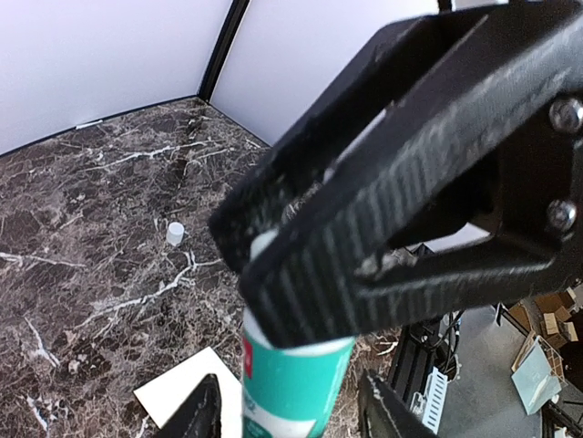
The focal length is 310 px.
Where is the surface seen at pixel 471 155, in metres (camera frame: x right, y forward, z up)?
(0.026, 0.038, 0.009)

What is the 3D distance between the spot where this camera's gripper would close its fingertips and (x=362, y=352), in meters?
0.391

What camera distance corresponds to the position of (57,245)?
1.118ft

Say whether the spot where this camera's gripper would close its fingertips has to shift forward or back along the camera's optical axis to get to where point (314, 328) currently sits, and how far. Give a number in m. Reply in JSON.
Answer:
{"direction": "back", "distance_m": 0.047}

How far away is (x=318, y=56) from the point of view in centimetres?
66.3

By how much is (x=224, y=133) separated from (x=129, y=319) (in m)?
0.492

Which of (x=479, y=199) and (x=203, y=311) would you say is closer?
(x=479, y=199)

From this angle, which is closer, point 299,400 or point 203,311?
point 299,400

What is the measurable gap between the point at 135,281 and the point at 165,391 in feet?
0.479

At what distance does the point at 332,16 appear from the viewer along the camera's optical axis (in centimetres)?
60.4

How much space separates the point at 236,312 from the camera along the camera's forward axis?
402 millimetres

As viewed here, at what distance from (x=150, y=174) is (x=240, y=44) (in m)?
0.470

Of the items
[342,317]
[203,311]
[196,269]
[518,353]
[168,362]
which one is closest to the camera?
[342,317]

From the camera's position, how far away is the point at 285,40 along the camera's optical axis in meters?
0.682

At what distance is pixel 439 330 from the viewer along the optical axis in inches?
20.73

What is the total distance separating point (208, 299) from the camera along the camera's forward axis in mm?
397

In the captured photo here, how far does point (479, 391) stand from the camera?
1.524 feet

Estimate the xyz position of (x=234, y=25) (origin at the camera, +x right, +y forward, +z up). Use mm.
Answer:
(-129, 705, 511)

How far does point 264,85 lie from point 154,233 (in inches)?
20.24

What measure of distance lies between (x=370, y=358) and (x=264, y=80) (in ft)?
2.230

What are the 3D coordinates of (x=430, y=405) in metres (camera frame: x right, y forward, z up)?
(0.235, 0.404, -0.296)

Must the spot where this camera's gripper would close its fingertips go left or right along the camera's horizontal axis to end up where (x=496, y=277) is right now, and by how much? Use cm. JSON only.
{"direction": "right", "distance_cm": 3.9}

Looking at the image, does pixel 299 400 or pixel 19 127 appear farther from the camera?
pixel 19 127

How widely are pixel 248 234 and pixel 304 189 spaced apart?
1.5 cm

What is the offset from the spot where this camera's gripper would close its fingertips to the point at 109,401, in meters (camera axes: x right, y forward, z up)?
(-0.183, 0.160, -0.134)

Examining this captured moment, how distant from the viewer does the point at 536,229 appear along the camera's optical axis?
0.178 ft

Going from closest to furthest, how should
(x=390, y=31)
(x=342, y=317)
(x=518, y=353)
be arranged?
(x=342, y=317) < (x=390, y=31) < (x=518, y=353)
